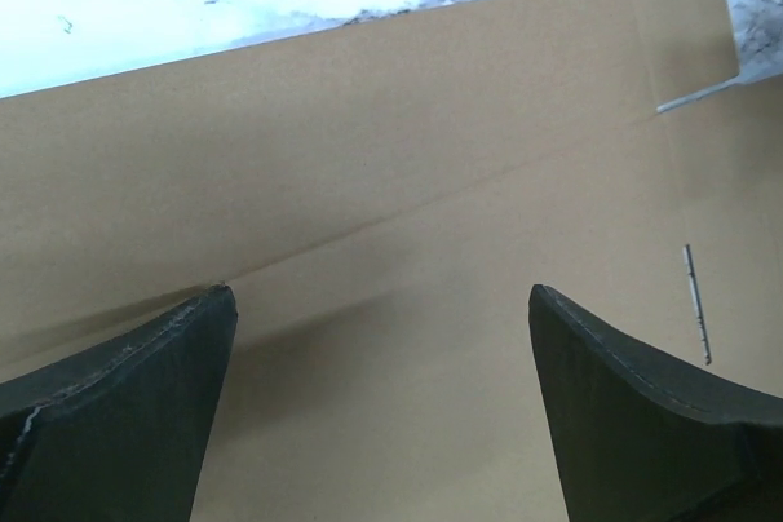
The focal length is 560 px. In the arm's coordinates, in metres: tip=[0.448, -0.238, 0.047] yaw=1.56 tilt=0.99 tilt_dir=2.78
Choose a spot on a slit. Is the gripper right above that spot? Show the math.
Slit: pixel (689, 260)
Where the gripper would land: (339, 290)
Gap right in the picture ≈ 0.170 m
Gap up in the picture ≈ 0.007 m
Picture right, in the arm's axes = (cos(yaw), sin(yaw)) = (cos(1.56), sin(1.56)) = (0.011, 1.000)
Picture up, in the arm's axes = (-sin(yaw), cos(yaw)) = (-1.000, 0.011)
Move = gap right · picture right + gap up · picture up = 0.170 · (0.011, 1.000) + 0.007 · (-1.000, 0.011) = (-0.005, 0.170) m
Target = tip + move = (0.448, -0.238) + (-0.005, 0.170) = (0.443, -0.068) m
Distance to move = √((-0.005)² + 0.170²) = 0.170 m
Lined up (within 0.02 m)? 0.170 ≥ 0.02, so no
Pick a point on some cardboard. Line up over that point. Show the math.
Cardboard: pixel (411, 163)
Where the gripper would land: (339, 290)
Gap right in the picture ≈ 0.025 m
Gap up in the picture ≈ 0.040 m
Picture right, in the arm's axes = (cos(yaw), sin(yaw)) = (cos(1.56), sin(1.56)) = (0.011, 1.000)
Picture up, in the arm's axes = (-sin(yaw), cos(yaw)) = (-1.000, 0.011)
Move = gap right · picture right + gap up · picture up = 0.025 · (0.011, 1.000) + 0.040 · (-1.000, 0.011) = (-0.040, 0.025) m
Target = tip + move = (0.448, -0.238) + (-0.040, 0.025) = (0.408, -0.213) m
Distance to move = √((-0.040)² + 0.025²) = 0.047 m
Lined up before the move (within 0.02 m)? 0.047 ≥ 0.02, so no
